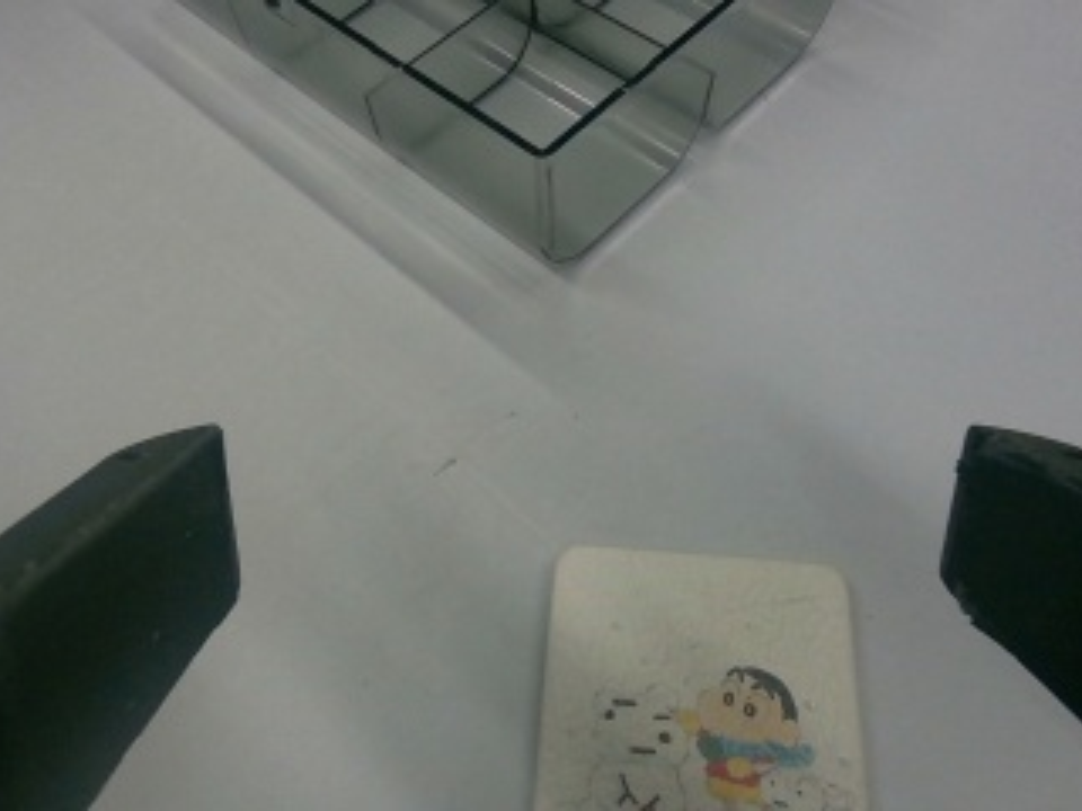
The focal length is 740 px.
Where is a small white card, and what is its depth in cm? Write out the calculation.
Pixel: (704, 694)
Endpoints: (546, 679), (853, 679)
Span in the image = 853 - 546 = 307 px
Real span ≈ 5.9 cm
Depth = focal length × real span / span in the image = 740 × 5.9 / 307 = 14.2 cm
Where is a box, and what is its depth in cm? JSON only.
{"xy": [552, 103], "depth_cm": 21.2}
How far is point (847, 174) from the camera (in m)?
0.195
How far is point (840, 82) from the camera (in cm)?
21.0
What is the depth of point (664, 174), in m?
0.196
